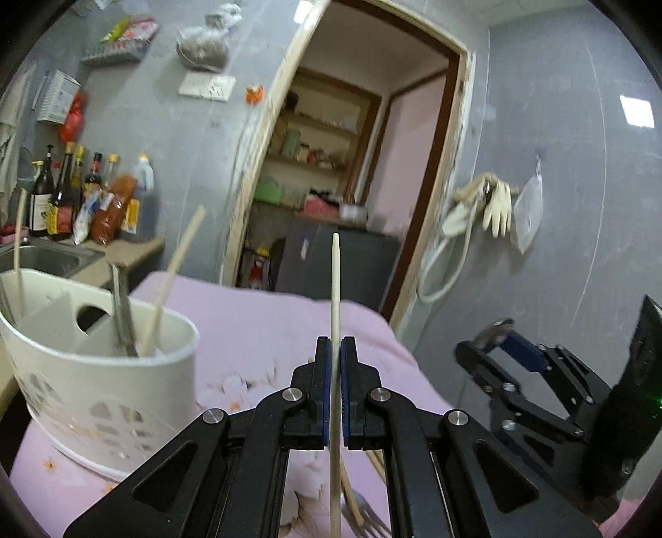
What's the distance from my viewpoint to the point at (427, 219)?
Close to 97.1 centimetres.

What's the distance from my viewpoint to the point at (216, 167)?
Close to 65.1 centimetres.

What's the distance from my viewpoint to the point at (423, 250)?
Close to 97.6 centimetres.

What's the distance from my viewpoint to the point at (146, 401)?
Close to 8.6 centimetres.

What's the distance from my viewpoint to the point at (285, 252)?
Close to 159.5 centimetres.

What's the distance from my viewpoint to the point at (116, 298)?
Close to 11.3 centimetres.

